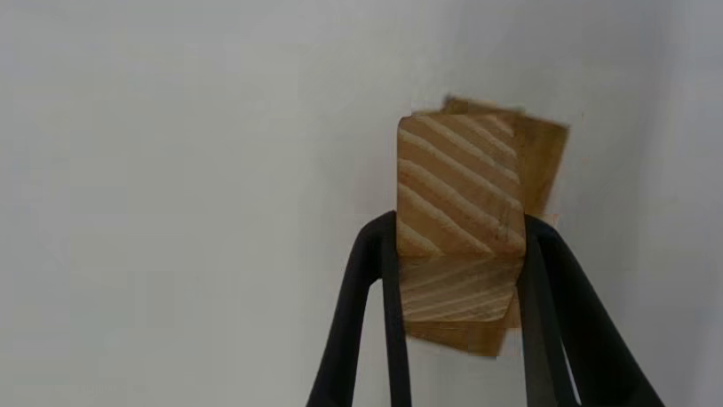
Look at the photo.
Query: Quick one: depth of pixel (259, 278)? Give it in m. Number only.
Result: 0.193
Query: Which one is farther, camera-wise: pixel (600, 241) or pixel (53, 355)?
Result: pixel (53, 355)
Query: From pixel (428, 379), how far is pixel (53, 355)? Give it in m. Number only.
Result: 0.134
Query: Given 0.4 metres, is pixel (145, 297) nearer the camera than that? Answer yes or no.
Result: yes
Query: distance camera pixel (428, 379)
Give it in m. Number only.
Result: 0.189
Query: Pixel (259, 278) is how far from pixel (2, 141)? Give it in m. Number only.
Result: 0.094
Query: Give the depth of pixel (206, 231) relative to the camera. Give it in m. Number only.
Result: 0.194
